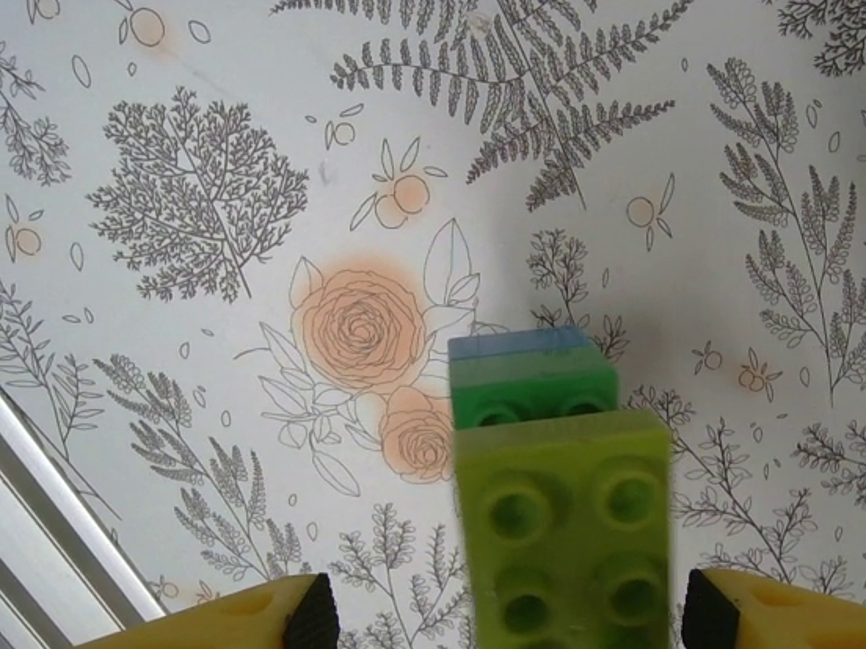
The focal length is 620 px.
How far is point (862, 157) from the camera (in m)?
0.175
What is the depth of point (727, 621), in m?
0.079
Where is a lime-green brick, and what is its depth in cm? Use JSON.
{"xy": [560, 494], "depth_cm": 9.3}
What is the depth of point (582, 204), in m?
0.178
